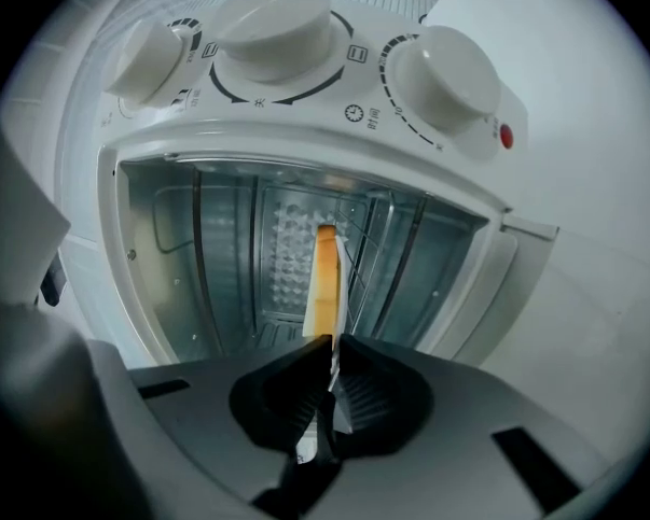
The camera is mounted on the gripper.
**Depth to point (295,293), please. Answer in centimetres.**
About 36.3 centimetres

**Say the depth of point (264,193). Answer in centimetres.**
About 25.9 centimetres

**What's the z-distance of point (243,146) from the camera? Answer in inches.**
About 1.9 inches

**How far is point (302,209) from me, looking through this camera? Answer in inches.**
About 11.2 inches

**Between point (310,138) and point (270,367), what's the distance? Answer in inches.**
About 3.5 inches

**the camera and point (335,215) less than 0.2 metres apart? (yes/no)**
No

